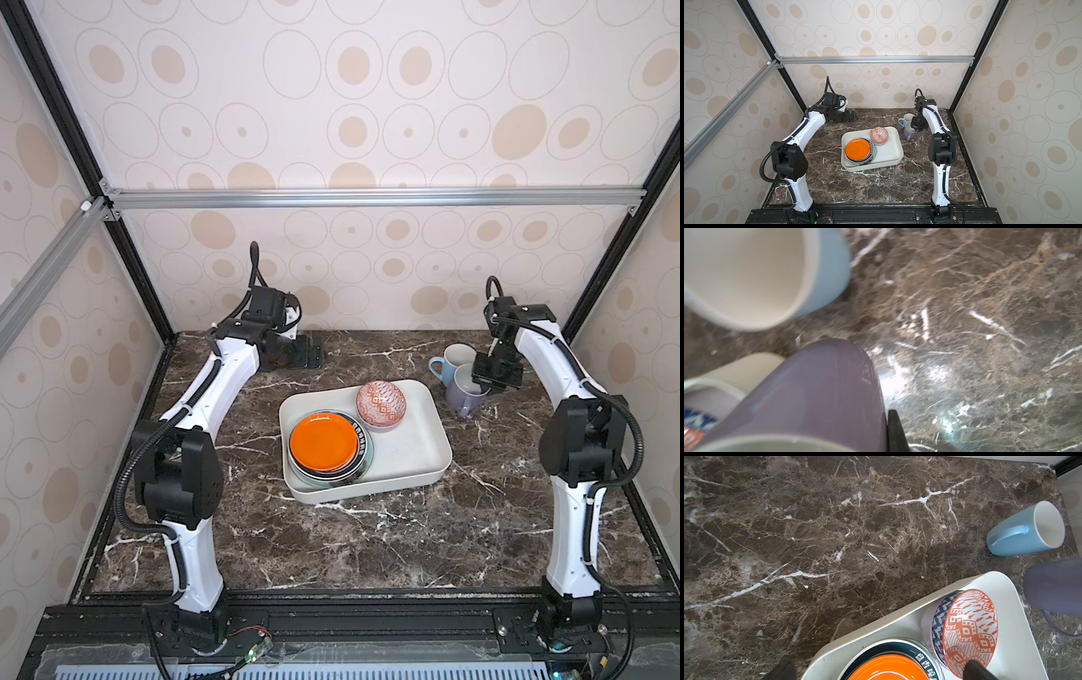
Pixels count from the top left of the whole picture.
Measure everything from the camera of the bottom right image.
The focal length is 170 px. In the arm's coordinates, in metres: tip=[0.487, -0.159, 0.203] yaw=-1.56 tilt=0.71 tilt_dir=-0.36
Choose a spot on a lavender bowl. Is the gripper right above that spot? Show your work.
Lavender bowl: at (927, 617)
Spot straight below the gripper: (847, 637)
Error right in the image ≈ 0.118 m
Error up in the image ≈ 0.019 m
Image right, in the arm's axes = (cos(yaw), sin(yaw)) = (cos(-1.56), sin(-1.56)) = (0.011, -1.000)
Image up, in the arm's axes = (-sin(yaw), cos(yaw)) = (1.000, 0.011)
Move = error right * image right + error up * image up = 0.118 * (0.011, -1.000) + 0.019 * (1.000, 0.011) = (0.020, -0.118) m
Goal = tip + move = (0.487, -0.159) + (0.020, -0.118) = (0.507, -0.277) m
Length of the move = sqrt(0.020^2 + (-0.118)^2) = 0.120 m
Lined up (within 0.02 m)? 0.120 >= 0.02, so no
